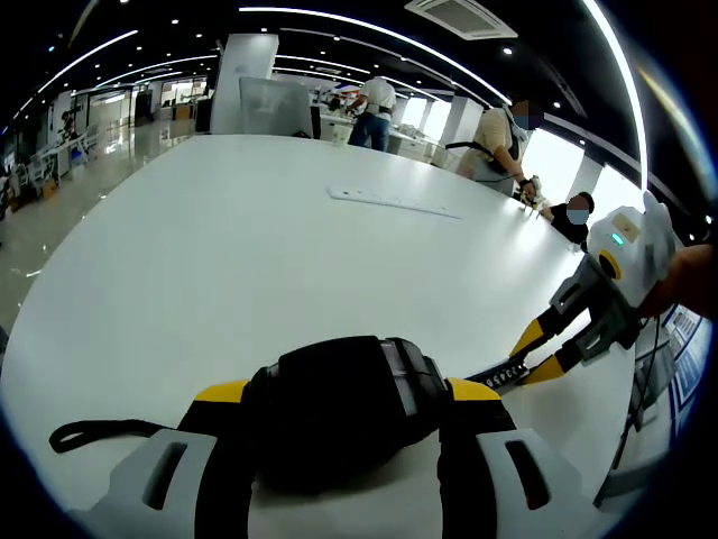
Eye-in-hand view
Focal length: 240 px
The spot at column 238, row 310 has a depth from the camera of 18.1 cm.
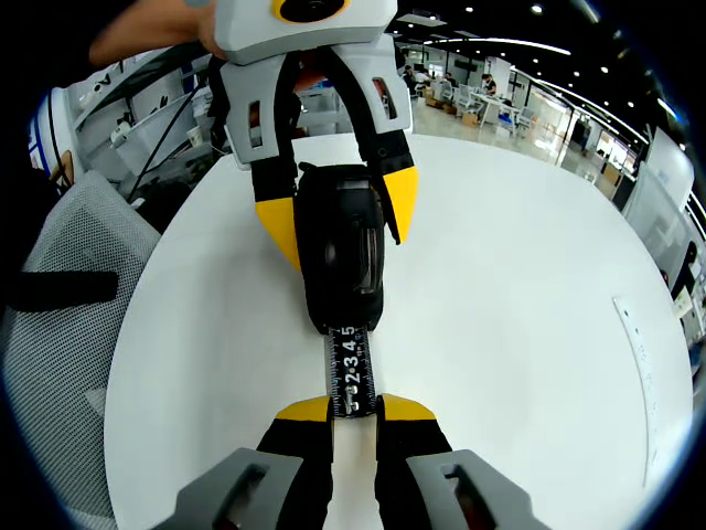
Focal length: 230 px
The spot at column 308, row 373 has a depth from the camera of 13.6 cm.
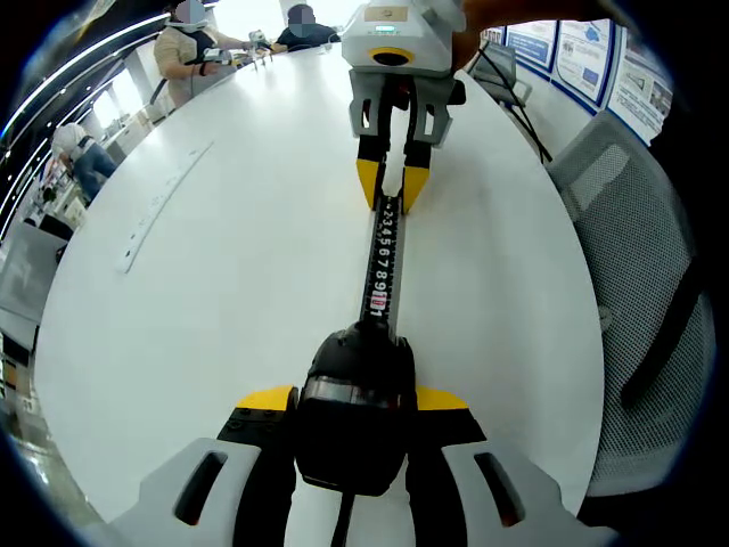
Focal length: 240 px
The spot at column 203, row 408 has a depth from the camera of 15.1 cm.
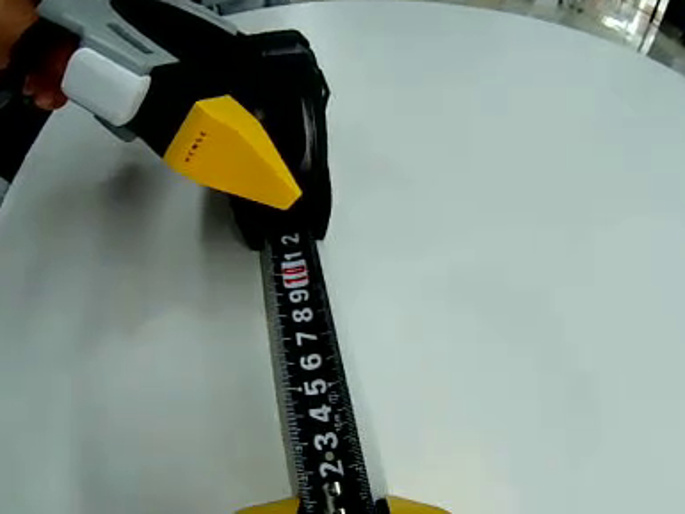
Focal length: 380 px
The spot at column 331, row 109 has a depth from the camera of 25.1 cm.
